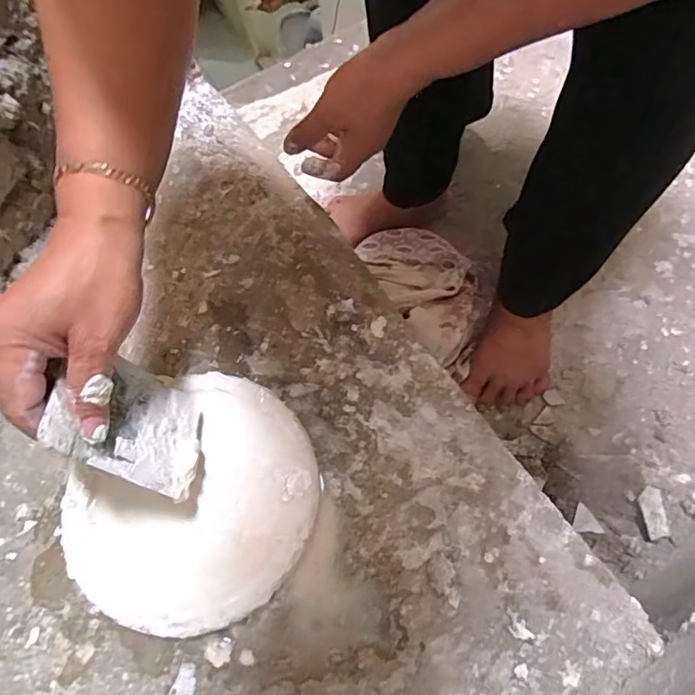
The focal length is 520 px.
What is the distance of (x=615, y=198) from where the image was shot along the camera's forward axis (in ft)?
1.658

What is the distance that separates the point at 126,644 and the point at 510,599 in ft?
0.834

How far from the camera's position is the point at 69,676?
335 millimetres

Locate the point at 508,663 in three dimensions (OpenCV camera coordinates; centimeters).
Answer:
(9.8, 19.2, 31.4)

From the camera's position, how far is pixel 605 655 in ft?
1.036

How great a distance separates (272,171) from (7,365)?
0.330 metres

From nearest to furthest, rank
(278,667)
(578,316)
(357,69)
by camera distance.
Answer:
(278,667) < (357,69) < (578,316)

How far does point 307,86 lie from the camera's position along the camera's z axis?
35.52 inches

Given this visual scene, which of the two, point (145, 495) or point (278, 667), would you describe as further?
point (145, 495)

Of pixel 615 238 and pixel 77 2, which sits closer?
pixel 77 2

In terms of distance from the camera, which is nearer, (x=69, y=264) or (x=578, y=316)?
(x=69, y=264)

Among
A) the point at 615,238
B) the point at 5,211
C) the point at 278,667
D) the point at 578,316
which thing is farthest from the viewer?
the point at 578,316

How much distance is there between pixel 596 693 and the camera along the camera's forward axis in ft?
1.006

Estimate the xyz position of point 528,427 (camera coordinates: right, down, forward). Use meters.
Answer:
(0.219, 0.097, 0.629)

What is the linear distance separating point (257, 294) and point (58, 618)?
27.8cm

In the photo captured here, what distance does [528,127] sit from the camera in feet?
2.695

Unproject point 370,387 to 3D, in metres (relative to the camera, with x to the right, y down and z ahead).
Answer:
(0.019, 0.032, 0.415)

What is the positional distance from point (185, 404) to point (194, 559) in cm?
10.7

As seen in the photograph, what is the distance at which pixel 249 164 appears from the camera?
0.527 meters

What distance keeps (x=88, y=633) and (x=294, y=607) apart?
0.454 feet

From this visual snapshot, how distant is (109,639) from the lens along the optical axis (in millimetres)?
343

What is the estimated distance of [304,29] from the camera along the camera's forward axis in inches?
86.89

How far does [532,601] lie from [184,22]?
0.422 meters
